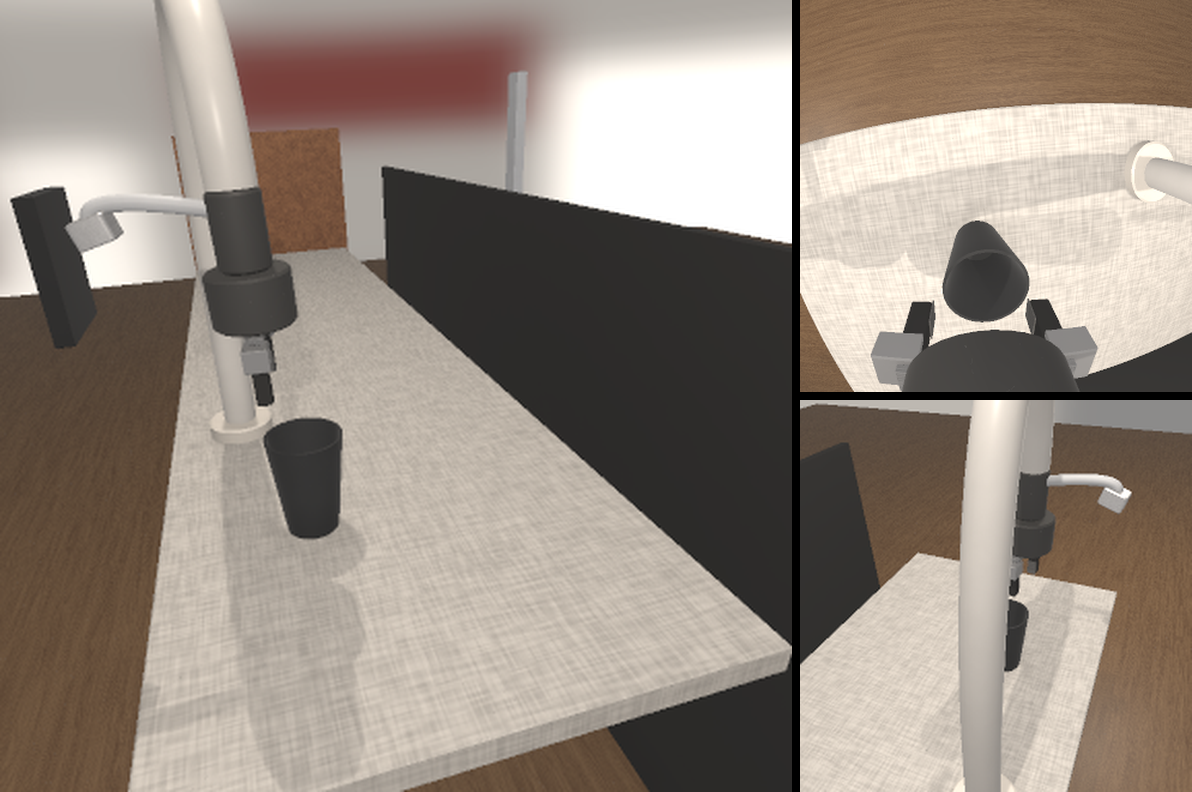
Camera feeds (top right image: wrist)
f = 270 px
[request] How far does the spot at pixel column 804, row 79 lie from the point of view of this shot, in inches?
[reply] 31.3 inches, roughly.
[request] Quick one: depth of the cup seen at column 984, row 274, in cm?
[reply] Somewhere near 31.8 centimeters.
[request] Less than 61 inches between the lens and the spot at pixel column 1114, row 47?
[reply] yes
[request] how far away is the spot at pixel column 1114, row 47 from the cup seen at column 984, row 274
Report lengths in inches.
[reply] Close to 43.5 inches.
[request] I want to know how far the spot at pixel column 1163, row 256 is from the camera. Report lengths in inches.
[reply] Depth: 16.1 inches.
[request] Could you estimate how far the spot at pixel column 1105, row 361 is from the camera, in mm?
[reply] Estimated at 456 millimeters.
